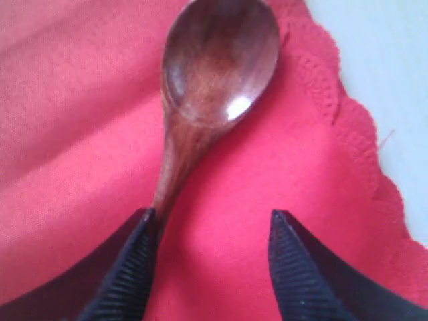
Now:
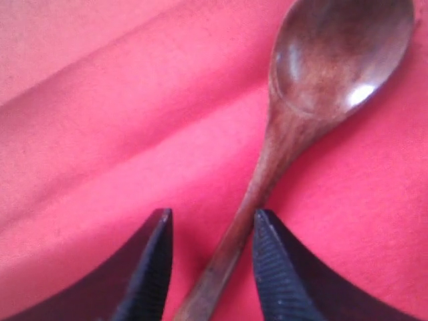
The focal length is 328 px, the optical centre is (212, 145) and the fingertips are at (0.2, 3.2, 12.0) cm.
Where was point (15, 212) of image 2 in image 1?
out of view
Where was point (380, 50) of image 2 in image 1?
[257, 61]
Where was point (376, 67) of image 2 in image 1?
[256, 77]
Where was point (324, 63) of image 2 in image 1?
[212, 75]
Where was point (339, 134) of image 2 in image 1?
[231, 139]
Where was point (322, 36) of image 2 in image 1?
[207, 51]
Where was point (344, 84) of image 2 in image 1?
[231, 93]
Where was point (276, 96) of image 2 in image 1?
[170, 108]
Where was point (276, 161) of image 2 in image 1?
[177, 169]
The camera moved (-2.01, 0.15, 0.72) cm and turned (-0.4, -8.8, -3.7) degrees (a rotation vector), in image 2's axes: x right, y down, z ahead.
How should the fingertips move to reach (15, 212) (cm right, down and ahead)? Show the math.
Same point in image 1: out of view, so can't triangulate
Depth ≈ 13.8 cm
Right of the camera = (x − centre x) × depth / focal length = (15 − 212) × 13.8 / 328 = -8.3 cm
Down from the camera = (y − centre y) × depth / focal length = (212 − 145) × 13.8 / 328 = 2.8 cm
From the fingertips = (right, down, depth) − fingertips = (-8.3, 2.8, 13.8) − (0.2, 3.2, 12.0) = (-8.5, -0.4, 1.8) cm
Is that point where the fingertips would close? no
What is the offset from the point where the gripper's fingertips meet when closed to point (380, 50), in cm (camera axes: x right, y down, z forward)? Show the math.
Same point in image 1: (257, 61)
Lens distortion: small
Corrected for the turn = (257, 61) rotated by (0.4, 8.8, 3.7) degrees = (316, 60)
Parallax in x = 316 − 380 = -64 px
Pixels from centre = 316 − 212 = 104 px
Depth = (focal length × move right − pixels from centre × move ahead) / parallax = (328 × (-2.01) − 104 × 0.72) / (-64) = (-659.28 − 74.88) / (-64) = -734.16 / (-64) = 11.5 cm
Right of the camera = (x − centre x) × depth / focal length = (380 − 212) × 11.5 / 328 = 5.9 cm
Down from the camera = (y − centre y) × depth / focal length = (50 − 145) × 11.5 / 328 = -3.3 cm
From the fingertips = (right, down, depth) − fingertips = (5.9, -3.3, 11.5) − (0.2, 3.2, 12.0) = (5.7, -6.5, -0.5) cm
Is that point where the fingertips would close? no
